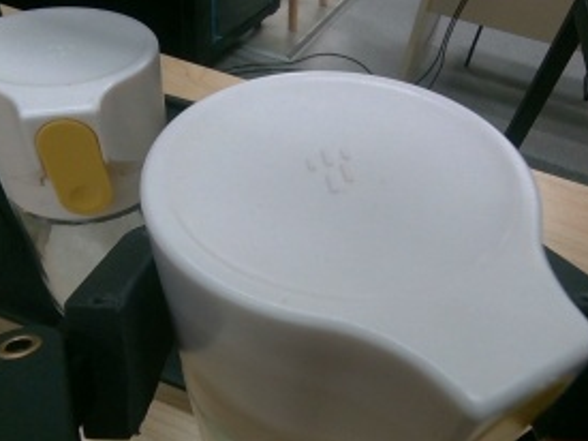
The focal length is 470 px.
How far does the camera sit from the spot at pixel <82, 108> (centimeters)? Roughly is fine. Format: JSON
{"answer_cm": 12}
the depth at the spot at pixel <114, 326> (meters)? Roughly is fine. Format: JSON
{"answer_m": 0.06}
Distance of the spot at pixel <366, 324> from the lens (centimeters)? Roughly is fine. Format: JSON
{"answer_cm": 5}
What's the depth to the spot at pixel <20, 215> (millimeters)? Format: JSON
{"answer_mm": 162}
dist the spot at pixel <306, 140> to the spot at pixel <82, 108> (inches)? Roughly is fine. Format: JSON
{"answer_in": 3}
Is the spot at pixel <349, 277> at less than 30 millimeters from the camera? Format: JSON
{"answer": false}
